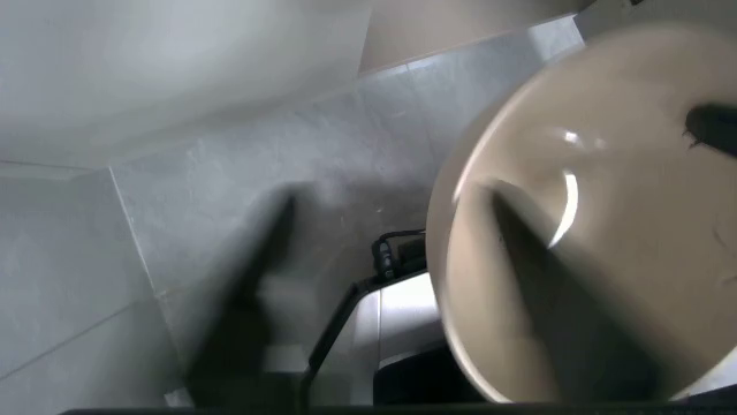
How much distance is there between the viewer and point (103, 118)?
350 millimetres

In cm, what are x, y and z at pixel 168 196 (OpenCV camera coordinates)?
(-33.6, -2.7, 62.7)

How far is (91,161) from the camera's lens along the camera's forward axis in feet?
1.589

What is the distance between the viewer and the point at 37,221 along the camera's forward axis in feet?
1.457

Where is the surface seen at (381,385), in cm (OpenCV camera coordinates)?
(1.9, 23.6, 50.7)

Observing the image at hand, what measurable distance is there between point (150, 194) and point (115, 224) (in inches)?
2.74

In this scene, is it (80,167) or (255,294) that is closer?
(80,167)

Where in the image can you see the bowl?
(599,231)

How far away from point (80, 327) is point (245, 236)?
0.263 metres

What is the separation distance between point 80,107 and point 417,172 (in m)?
0.501

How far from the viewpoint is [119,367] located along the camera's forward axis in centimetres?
51.6

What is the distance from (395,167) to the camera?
0.679m

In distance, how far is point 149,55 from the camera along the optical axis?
0.269m

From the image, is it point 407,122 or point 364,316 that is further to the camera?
point 407,122

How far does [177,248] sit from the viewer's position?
64.0cm

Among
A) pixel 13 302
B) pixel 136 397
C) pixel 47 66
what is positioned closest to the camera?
pixel 47 66

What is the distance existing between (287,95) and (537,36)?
19.71 inches

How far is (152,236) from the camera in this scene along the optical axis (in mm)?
632
